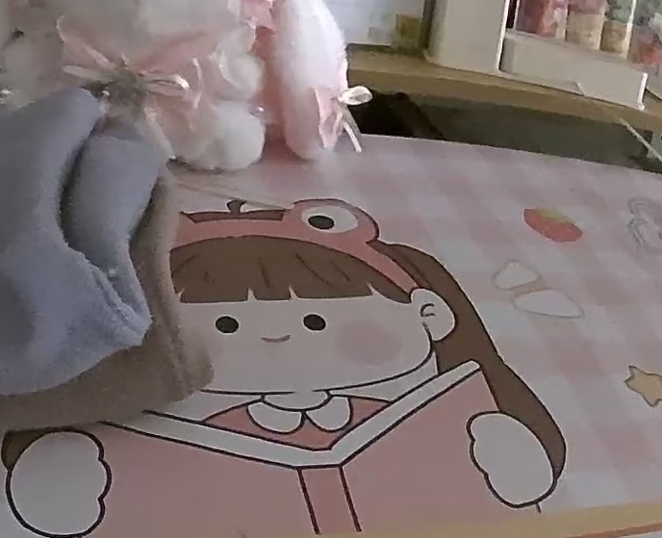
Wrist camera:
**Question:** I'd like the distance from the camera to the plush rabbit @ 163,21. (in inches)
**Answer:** 14.0

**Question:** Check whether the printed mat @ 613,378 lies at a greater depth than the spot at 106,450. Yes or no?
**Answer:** yes

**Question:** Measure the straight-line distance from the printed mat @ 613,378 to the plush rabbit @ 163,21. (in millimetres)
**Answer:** 278

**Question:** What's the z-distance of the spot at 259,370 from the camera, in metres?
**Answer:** 0.272

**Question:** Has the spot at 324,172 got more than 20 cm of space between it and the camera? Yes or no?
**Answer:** yes

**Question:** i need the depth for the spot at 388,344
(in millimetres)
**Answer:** 299

